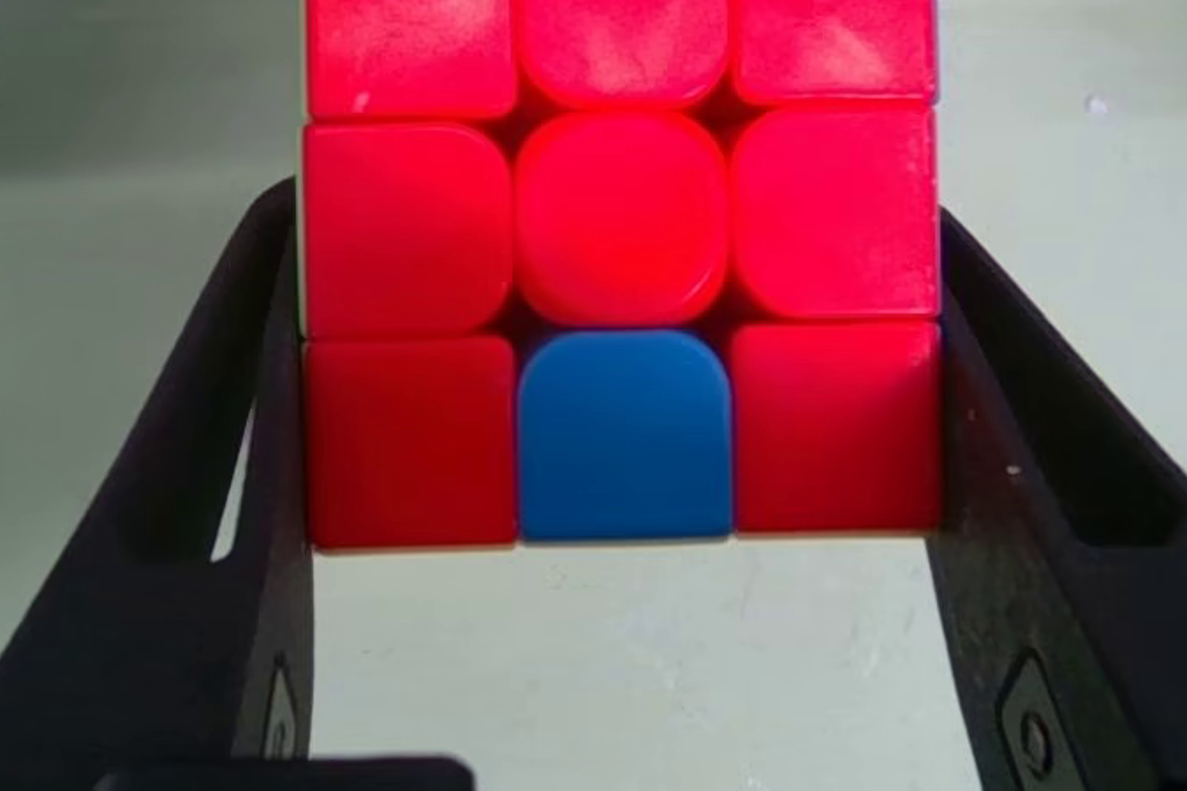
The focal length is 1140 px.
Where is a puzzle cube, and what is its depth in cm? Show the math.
Position in the image: (619, 219)
Endpoints: (304, 228), (936, 219)
Span in pixels = √((936 − 304)² + (228 − 219)²) = 632 px
Actual span ≈ 5.9 cm
Distance = focal length × actual span / span in pixels = 1140 × 5.9 / 632 = 10.6 cm
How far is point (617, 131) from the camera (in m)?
0.106
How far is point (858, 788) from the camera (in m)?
0.232
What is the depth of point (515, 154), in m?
0.108
